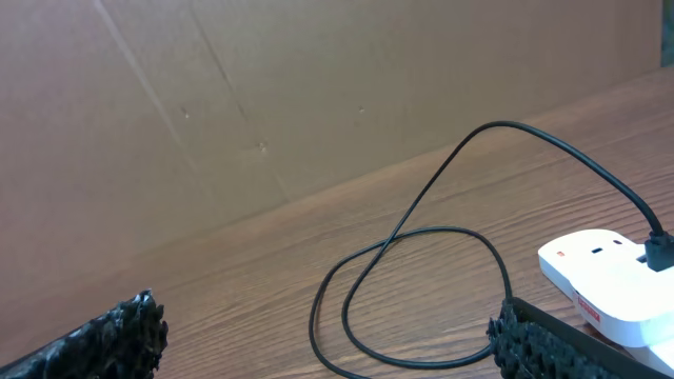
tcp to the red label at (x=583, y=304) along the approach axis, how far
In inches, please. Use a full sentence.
For the fingertips to be even with the red label at (x=583, y=304), the arm must advance 4.2 inches.
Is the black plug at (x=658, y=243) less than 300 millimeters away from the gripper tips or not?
yes
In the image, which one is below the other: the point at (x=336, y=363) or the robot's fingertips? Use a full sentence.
In the image, the point at (x=336, y=363) is below the robot's fingertips.
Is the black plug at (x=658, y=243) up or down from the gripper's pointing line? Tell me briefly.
Move down.
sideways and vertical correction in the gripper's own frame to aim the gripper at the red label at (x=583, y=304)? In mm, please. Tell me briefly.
Go 170 millimeters right and 97 millimeters down.
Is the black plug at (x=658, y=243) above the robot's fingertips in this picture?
Yes.
